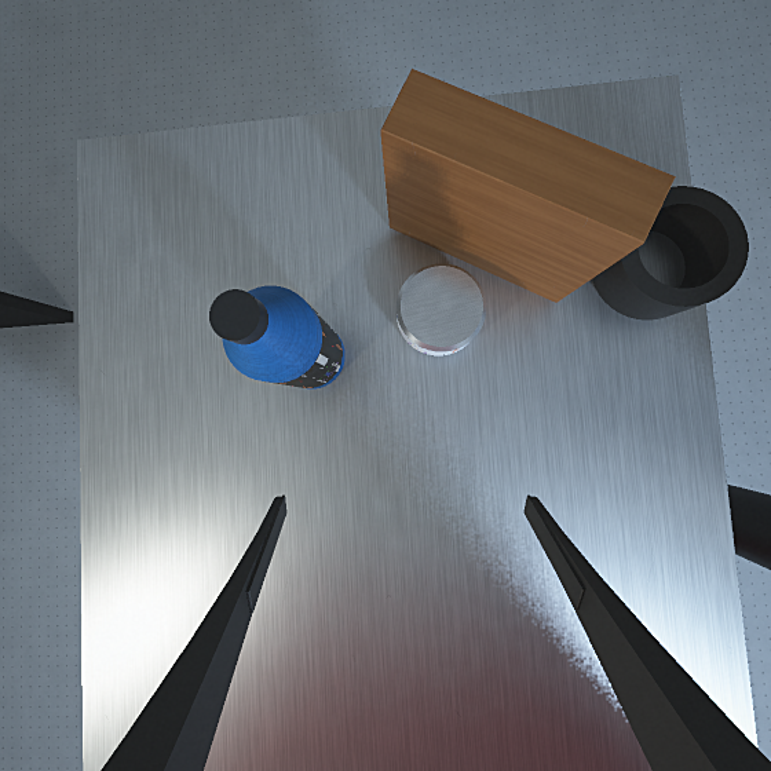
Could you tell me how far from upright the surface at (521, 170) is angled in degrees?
90
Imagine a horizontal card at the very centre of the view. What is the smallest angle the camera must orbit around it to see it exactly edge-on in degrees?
85
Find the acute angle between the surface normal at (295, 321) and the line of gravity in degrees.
57
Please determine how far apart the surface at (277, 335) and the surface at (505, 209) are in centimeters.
18.7
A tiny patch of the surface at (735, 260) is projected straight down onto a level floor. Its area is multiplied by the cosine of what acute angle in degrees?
1
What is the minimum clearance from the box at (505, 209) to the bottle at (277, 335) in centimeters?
12.3
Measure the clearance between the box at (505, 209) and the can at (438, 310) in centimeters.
2.0
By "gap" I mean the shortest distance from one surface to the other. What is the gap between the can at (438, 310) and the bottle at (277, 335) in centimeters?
6.0
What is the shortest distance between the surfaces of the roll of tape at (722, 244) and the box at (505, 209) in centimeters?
1.4
